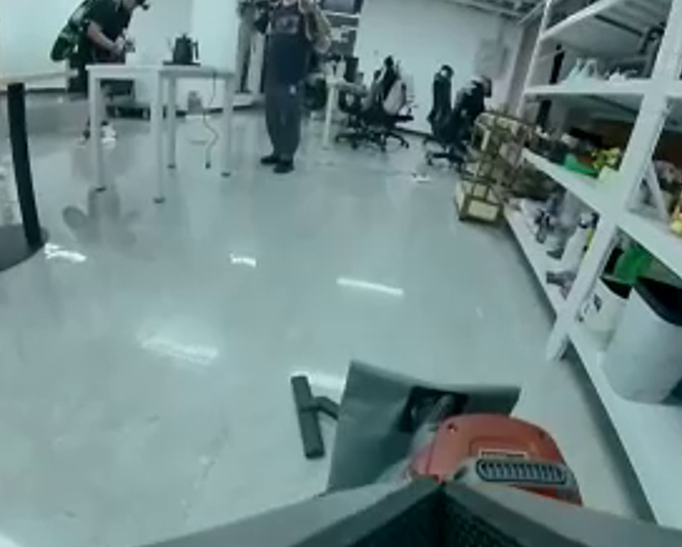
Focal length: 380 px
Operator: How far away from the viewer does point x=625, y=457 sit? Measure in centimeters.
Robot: 82.3
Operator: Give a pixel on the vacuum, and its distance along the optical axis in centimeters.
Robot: x=490, y=460, 33.7cm
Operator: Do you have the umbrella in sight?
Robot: No.
